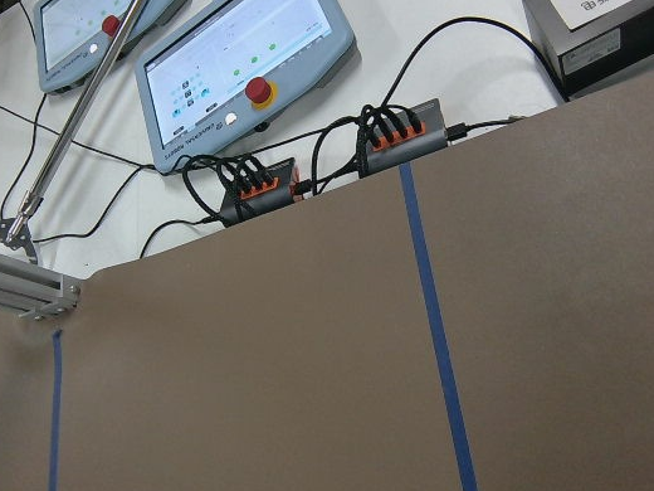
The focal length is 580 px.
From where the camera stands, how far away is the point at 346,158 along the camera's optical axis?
643 millimetres

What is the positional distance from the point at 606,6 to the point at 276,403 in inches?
17.08

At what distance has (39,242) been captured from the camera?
853mm

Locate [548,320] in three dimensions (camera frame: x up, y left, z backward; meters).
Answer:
(-0.052, -0.153, -0.401)

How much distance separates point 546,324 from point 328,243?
18.8cm

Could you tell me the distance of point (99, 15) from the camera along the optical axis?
90.9cm

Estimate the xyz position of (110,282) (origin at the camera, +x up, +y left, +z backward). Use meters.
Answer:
(-0.039, 0.226, -0.603)

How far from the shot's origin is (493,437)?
39.4 cm

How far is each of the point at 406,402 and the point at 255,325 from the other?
0.152 meters

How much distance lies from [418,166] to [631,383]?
224mm

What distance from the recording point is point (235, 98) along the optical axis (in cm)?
70.5

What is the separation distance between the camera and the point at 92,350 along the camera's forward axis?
1.929 ft

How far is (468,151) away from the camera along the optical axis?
1.531 feet

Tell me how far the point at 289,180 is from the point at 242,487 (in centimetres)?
31.5

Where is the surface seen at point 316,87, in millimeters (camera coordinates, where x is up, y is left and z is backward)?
(187, 13, -684)

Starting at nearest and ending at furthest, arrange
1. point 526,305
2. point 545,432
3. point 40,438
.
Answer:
point 545,432 → point 526,305 → point 40,438

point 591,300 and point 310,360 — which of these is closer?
point 591,300

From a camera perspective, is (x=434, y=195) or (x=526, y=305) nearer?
(x=526, y=305)

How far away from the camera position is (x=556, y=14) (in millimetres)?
510

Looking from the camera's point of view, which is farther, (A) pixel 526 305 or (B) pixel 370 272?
(B) pixel 370 272

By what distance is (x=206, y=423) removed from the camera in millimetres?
500

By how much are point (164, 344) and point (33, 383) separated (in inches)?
6.95

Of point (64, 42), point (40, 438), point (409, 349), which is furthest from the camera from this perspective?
point (64, 42)
